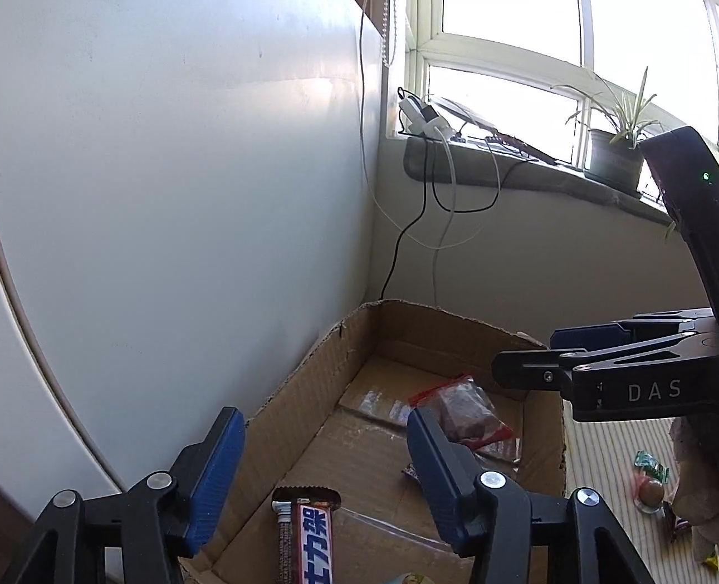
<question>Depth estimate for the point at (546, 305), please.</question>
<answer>About 62.4 centimeters.</answer>
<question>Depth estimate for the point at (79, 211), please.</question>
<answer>About 8.3 centimeters.</answer>
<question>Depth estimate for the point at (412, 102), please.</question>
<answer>About 63.9 centimeters.</answer>
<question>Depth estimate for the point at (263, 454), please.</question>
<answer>About 17.6 centimeters.</answer>
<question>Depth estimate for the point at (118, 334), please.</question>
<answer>About 11.0 centimeters.</answer>
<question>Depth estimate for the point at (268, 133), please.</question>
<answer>About 20.5 centimeters.</answer>
